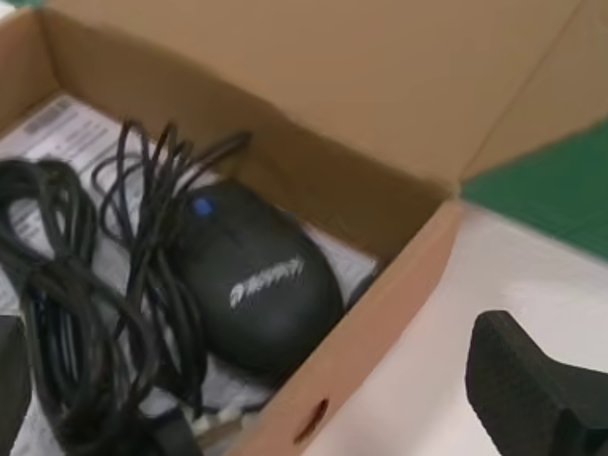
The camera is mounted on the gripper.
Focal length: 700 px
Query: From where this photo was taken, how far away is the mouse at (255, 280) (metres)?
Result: around 0.242 m
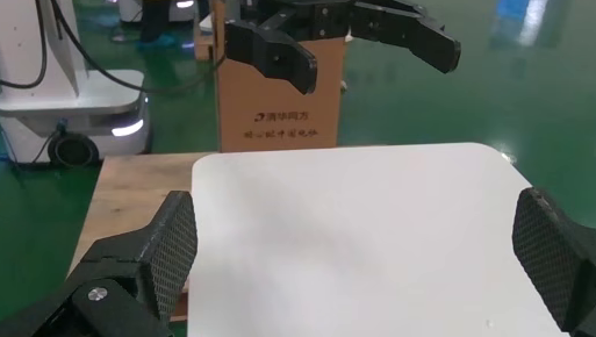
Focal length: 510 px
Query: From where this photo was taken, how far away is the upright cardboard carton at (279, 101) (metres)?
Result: around 1.680 m
